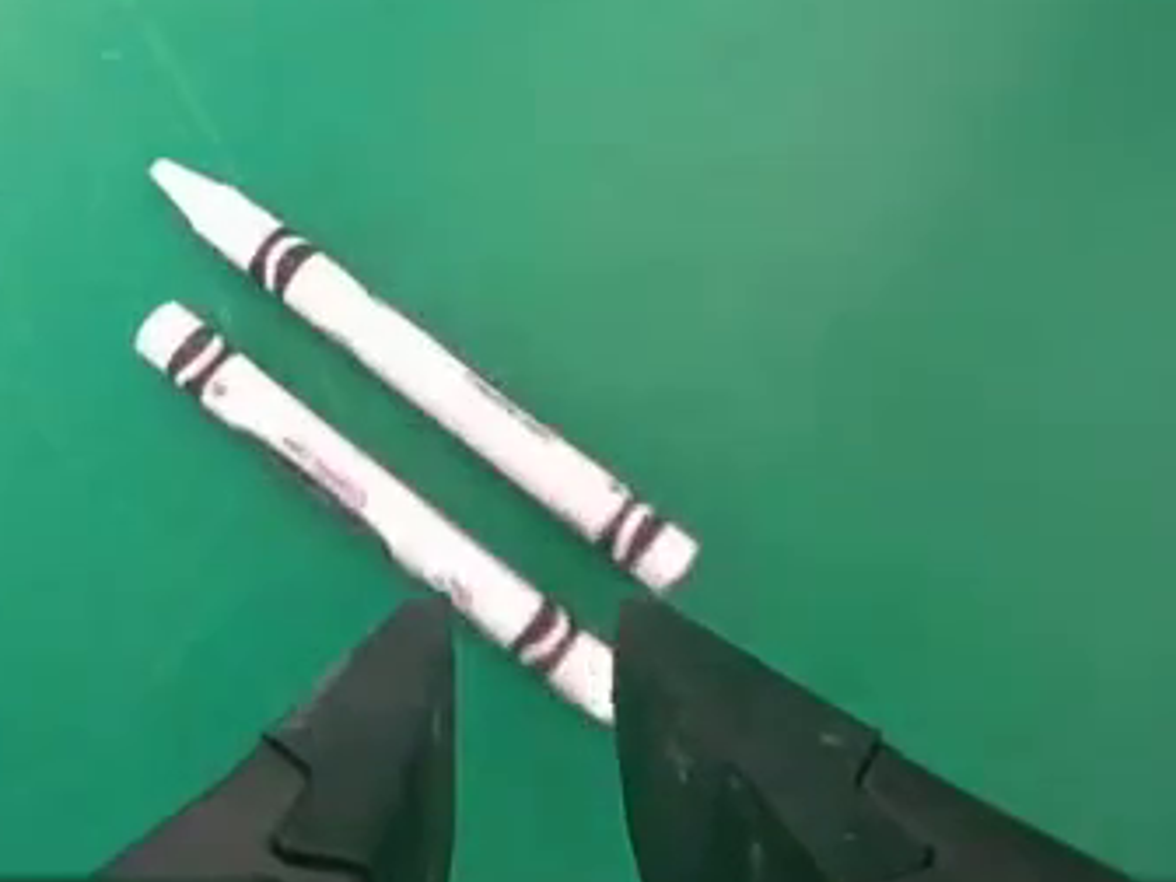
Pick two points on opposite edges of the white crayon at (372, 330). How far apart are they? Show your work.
True span ≈ 9.4 cm
Endpoints: (158, 162), (684, 574)
Apparent span = sqrt((684 - 158)^2 + (574 - 162)^2) = 668 px
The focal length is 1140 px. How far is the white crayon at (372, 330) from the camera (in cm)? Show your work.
Depth = focal length * true span / apparent span = 1140 * 9.4 / 668 = 16.0 cm
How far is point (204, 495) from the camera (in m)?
0.161
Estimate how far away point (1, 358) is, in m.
0.164
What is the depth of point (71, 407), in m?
0.163
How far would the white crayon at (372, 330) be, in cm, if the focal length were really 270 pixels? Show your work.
Depth = focal length * true span / apparent span = 270 * 9.4 / 668 = 3.8 cm
